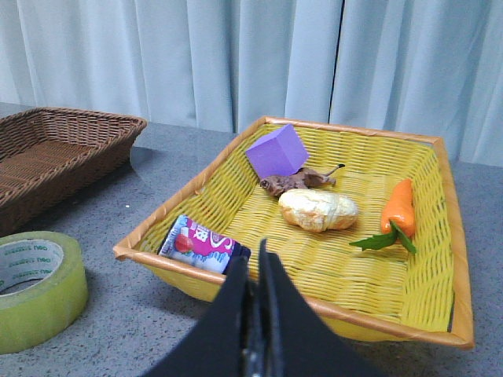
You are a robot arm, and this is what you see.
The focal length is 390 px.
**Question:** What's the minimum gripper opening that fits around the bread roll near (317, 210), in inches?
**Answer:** roughly 2.0in

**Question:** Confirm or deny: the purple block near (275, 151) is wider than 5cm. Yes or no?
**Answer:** yes

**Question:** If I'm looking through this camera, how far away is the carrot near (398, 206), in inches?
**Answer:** roughly 18.3in

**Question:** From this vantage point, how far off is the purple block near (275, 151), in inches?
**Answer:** roughly 21.1in

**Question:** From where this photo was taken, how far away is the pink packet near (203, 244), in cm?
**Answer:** roughly 35.7cm

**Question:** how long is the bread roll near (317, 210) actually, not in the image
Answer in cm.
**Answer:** roughly 9.4cm

